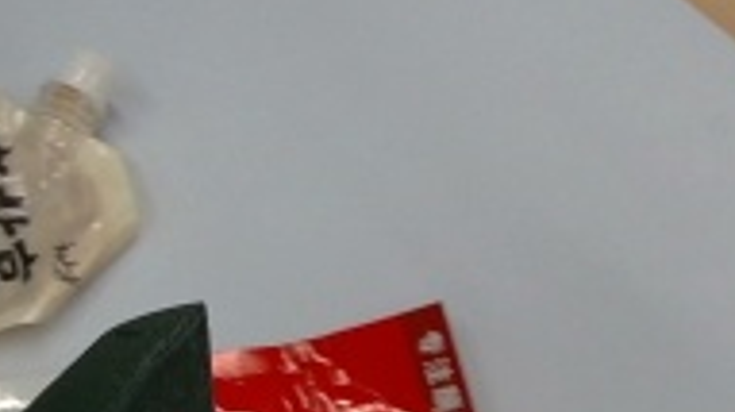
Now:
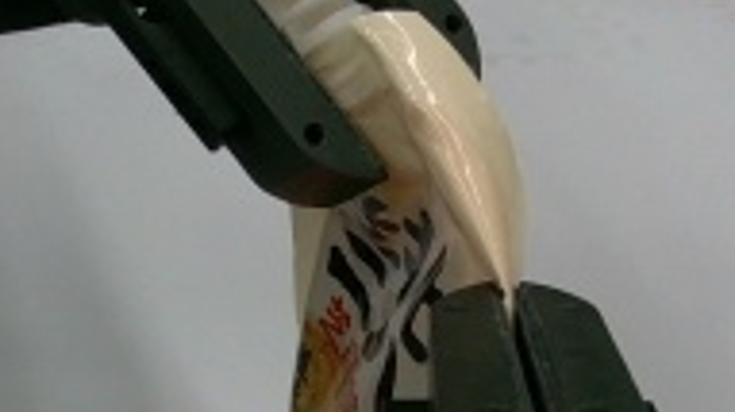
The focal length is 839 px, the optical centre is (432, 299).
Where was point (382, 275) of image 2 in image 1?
moved
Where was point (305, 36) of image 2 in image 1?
moved
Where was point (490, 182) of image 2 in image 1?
moved
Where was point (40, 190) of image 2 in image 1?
out of view
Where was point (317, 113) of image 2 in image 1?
moved
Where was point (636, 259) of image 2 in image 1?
[315, 93]
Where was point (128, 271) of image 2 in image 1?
out of view
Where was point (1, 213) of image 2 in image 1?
out of view
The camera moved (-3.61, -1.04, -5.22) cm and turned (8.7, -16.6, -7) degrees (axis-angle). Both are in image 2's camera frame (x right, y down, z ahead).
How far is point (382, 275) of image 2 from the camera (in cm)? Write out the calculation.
Match in image 1: it moved, so can't triangulate
Depth by eye ≈ 12.9 cm
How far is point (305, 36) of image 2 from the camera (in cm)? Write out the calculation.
Match in image 1: it moved, so can't triangulate
Depth by eye ≈ 11.9 cm
